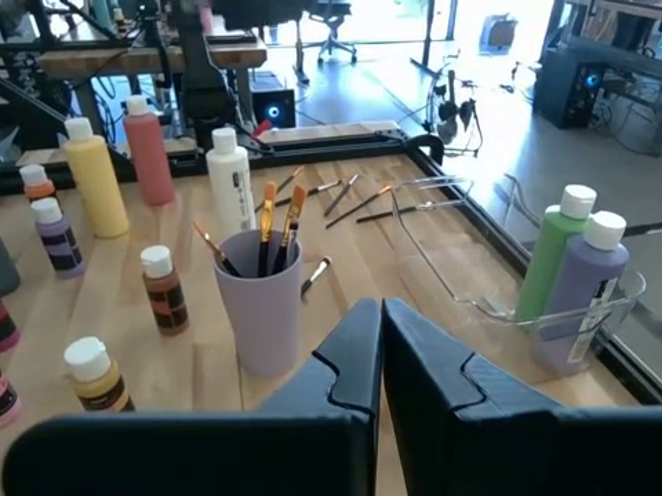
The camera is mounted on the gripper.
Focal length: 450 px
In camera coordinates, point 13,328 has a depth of 47.0 centimetres.
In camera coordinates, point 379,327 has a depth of 8.7 centimetres.
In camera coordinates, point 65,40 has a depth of 166.2 centimetres.
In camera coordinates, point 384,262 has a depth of 59.0 centimetres.
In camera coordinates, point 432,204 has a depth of 70.7 centimetres.
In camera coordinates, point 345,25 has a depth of 457.6 centimetres.
